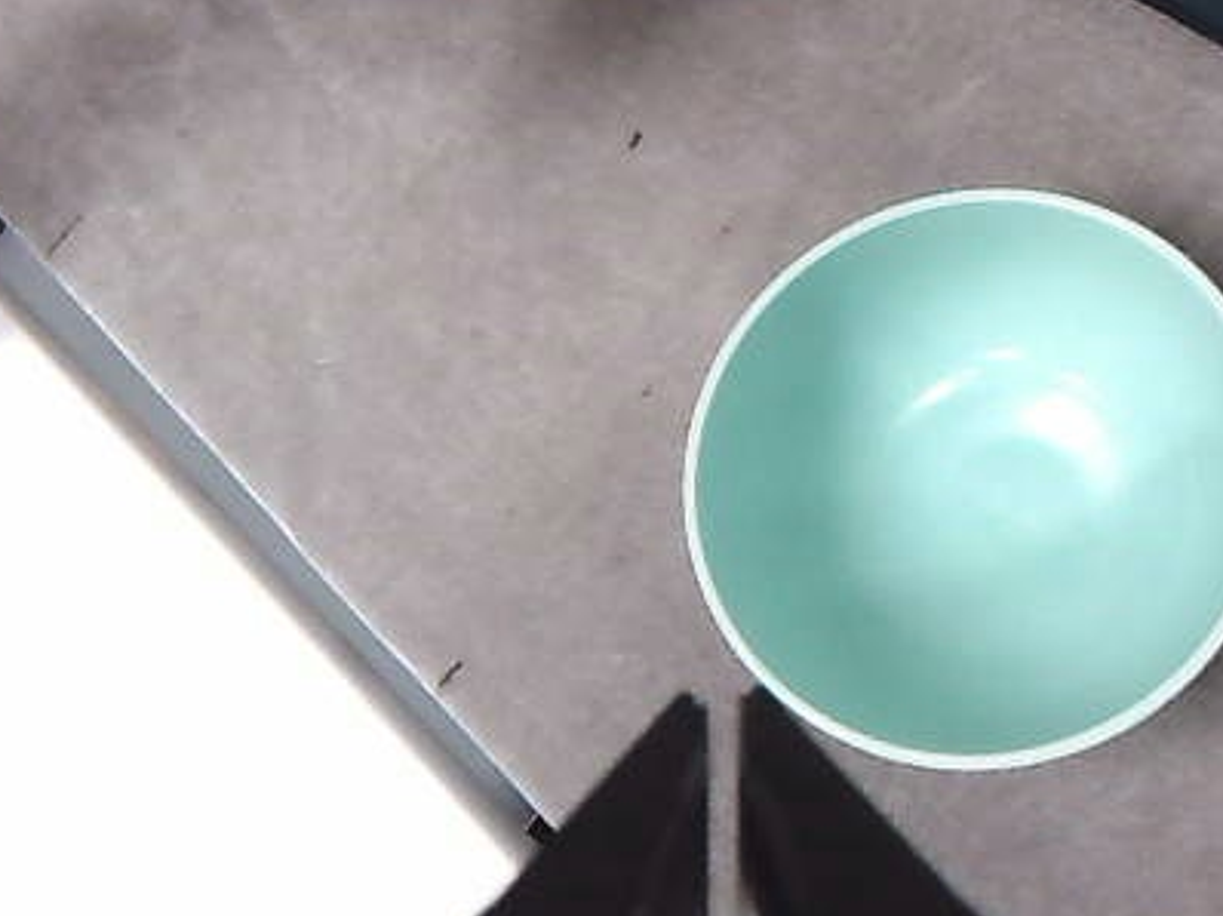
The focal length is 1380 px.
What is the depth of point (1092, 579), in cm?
31.0
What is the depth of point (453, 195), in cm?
41.7
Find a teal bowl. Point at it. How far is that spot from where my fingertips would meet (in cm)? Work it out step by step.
Where the fingertips would meet: pixel (726, 737), depth: about 12.3 cm
Teal bowl: pixel (981, 456), depth: about 33.0 cm
Forward = object depth - fingertip depth = 33.0 - 12.3 = 20.7 cm
Right of the fingertips: about 6.3 cm
Down from the fingertips: about -1.7 cm
Distance = sqrt(forward^2 + right^2 + down^2) = sqrt(20.7^2 + 6.3^2 + (-1.7)^2) = 21.7 cm
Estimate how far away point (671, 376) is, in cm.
37.2
